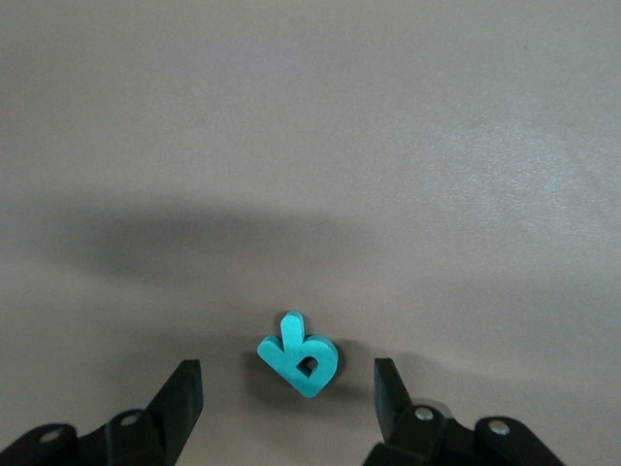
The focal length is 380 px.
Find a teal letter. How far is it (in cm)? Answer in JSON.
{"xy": [299, 353], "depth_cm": 16.9}
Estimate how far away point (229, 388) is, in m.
0.182
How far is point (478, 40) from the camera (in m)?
0.158
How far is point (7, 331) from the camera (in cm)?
19.2
